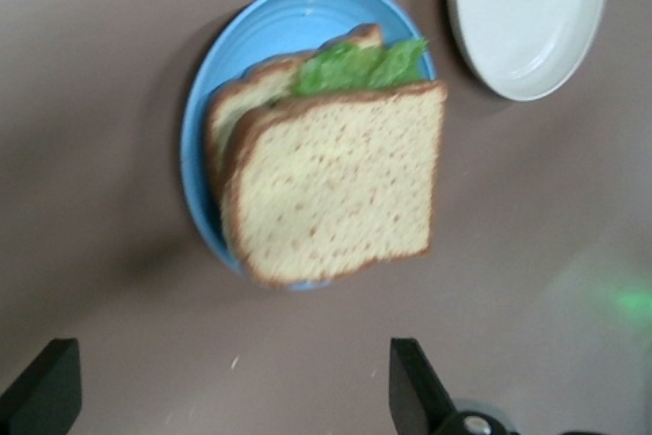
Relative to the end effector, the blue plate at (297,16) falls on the right.
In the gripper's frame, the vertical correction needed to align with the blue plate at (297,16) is 5.2 in up.
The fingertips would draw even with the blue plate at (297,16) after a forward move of 7.3 in.
